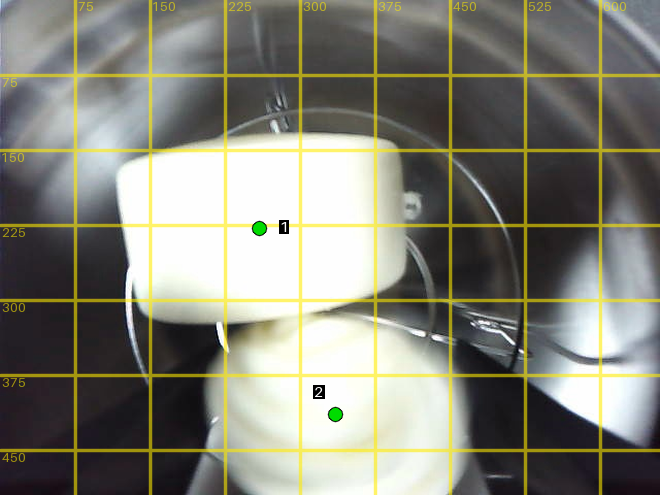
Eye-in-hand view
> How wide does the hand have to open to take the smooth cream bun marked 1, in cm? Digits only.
3.4
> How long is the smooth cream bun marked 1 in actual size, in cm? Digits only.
5.9
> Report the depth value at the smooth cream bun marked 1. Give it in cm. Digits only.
8.4
